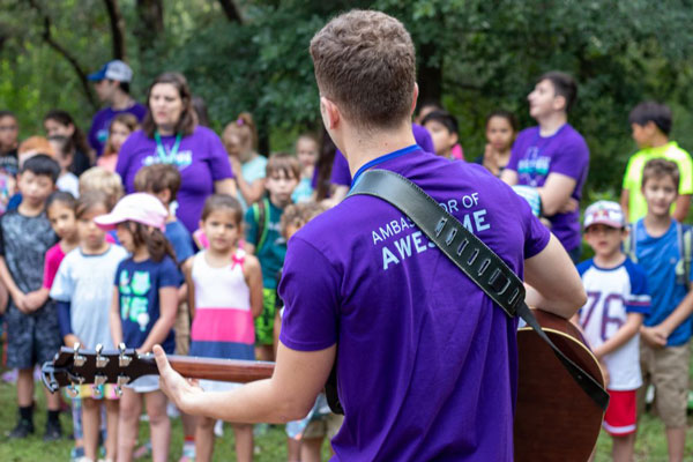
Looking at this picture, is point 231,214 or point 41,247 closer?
point 231,214

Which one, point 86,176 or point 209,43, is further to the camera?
point 209,43

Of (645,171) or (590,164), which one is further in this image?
(590,164)

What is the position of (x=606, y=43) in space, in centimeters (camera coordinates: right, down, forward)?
(232, -167, 812)

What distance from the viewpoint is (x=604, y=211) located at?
4.95 m

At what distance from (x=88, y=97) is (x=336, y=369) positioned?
12.9m

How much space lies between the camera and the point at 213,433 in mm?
5066

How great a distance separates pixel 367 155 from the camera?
2.11 metres

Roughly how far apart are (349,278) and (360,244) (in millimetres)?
78

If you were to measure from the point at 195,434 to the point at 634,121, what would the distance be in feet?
13.0

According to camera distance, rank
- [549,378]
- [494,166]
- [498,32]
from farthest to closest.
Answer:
1. [498,32]
2. [494,166]
3. [549,378]

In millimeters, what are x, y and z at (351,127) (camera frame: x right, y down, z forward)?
(12, -238, 2104)

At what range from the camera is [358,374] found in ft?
6.59

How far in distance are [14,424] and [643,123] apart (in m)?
5.07

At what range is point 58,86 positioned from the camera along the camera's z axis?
16.9 metres

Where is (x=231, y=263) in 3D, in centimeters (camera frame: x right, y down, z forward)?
(-64, 18, 512)

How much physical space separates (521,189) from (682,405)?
1514mm

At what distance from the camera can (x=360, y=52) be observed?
2.00 meters

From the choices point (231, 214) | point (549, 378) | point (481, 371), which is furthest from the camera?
point (231, 214)

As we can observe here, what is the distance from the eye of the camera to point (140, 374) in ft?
9.00

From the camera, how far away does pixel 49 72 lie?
16.6 meters

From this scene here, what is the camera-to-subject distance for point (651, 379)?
5.33m

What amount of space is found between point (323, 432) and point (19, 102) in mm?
15801
